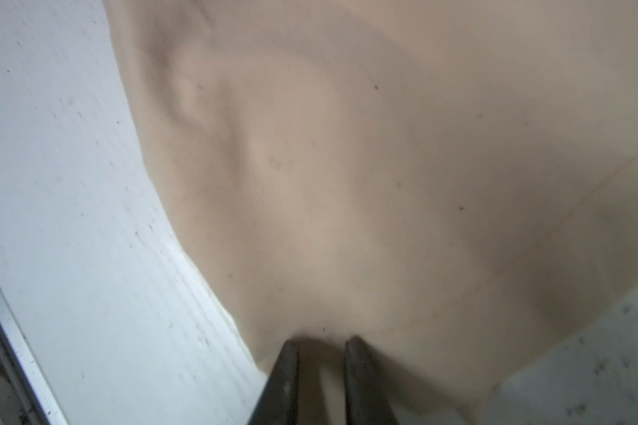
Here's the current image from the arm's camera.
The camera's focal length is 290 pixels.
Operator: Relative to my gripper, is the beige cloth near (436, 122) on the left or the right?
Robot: To grasp the beige cloth near (436, 122), the jaws have to slide right.
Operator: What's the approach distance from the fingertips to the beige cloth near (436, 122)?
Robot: The forward distance from the fingertips along the approach axis to the beige cloth near (436, 122) is 3.8 cm.
